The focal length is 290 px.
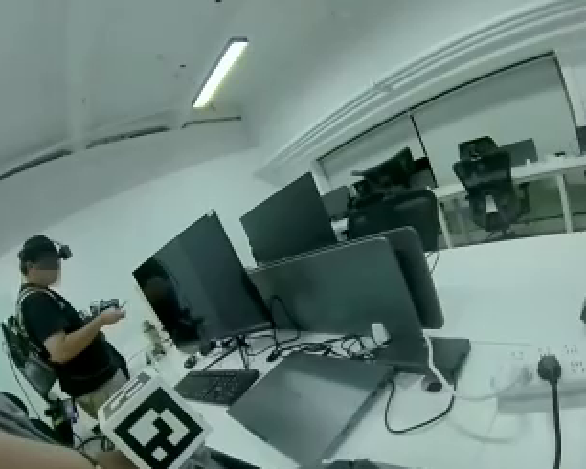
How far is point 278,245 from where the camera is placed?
119.3cm

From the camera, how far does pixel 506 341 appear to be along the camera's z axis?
422 millimetres

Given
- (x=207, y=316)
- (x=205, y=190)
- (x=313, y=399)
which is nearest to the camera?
(x=313, y=399)

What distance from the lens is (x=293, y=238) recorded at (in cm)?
109.4

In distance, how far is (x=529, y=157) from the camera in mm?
2417

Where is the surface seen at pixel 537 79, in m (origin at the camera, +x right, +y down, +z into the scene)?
(2.359, -1.813, 2.347)

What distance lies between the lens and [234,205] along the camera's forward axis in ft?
16.20

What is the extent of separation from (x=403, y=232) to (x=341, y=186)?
412.2 cm

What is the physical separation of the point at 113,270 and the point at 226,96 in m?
3.26

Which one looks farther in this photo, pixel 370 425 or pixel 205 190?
pixel 205 190

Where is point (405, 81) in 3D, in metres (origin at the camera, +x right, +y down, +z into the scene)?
(1.139, -1.743, 3.028)

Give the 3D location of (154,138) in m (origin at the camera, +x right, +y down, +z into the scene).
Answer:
(-2.191, -1.571, 4.645)

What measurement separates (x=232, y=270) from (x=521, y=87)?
3486 millimetres

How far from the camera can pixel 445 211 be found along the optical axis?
3512 mm

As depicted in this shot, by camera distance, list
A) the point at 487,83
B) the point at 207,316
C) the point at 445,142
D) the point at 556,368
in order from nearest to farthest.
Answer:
the point at 556,368
the point at 207,316
the point at 487,83
the point at 445,142

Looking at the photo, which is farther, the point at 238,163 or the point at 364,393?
the point at 238,163

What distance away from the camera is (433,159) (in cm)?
357.4

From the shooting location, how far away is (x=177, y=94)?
4.32 m

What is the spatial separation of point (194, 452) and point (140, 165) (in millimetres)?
4903

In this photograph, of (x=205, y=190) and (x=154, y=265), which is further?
(x=205, y=190)

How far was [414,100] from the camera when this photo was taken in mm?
3432

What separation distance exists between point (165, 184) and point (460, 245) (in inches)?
169.14

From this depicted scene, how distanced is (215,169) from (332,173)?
6.305 ft
